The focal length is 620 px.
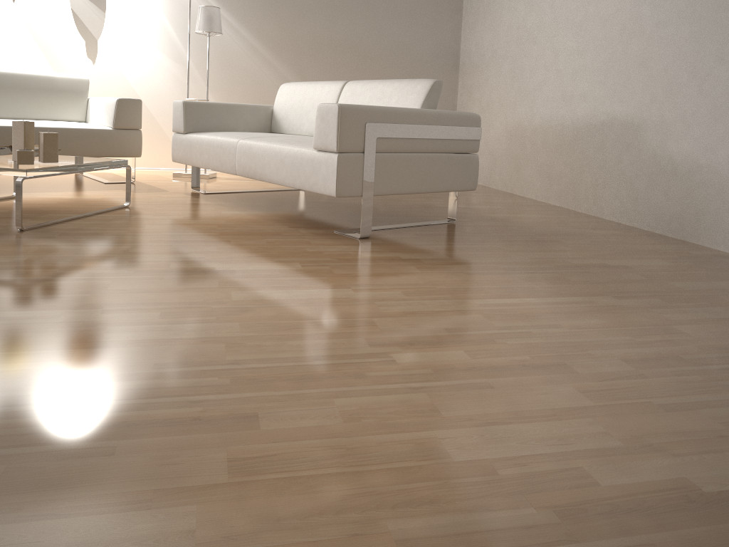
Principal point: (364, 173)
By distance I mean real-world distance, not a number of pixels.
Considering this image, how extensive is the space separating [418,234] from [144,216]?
132cm

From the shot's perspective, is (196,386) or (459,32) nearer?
(196,386)

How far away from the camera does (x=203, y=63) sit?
17.5ft

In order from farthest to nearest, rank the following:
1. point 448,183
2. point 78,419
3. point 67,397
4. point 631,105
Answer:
1. point 631,105
2. point 448,183
3. point 67,397
4. point 78,419

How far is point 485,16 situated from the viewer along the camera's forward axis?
535cm

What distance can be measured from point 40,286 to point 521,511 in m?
1.48

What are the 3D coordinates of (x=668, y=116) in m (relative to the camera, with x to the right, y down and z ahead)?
(1.56, -0.29, 3.20)

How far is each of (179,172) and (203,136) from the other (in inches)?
51.9

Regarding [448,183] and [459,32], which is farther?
[459,32]

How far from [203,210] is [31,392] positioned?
217 centimetres

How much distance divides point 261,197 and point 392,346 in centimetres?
254

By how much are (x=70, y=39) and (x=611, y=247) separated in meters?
4.41

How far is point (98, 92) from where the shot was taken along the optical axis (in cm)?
516

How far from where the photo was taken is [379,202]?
3.91 metres

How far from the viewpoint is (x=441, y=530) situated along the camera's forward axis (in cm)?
80

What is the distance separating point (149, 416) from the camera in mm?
1063

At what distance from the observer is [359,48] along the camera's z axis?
5.65 m

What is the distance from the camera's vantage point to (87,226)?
2.68 metres

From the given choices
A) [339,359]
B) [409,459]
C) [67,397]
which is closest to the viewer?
[409,459]

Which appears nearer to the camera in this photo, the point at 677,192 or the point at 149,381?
the point at 149,381

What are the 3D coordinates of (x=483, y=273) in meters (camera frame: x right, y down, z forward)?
(0.42, 0.35, 2.20)

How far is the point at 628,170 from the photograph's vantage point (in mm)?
3483

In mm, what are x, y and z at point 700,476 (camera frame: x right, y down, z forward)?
(518, 466, 961)
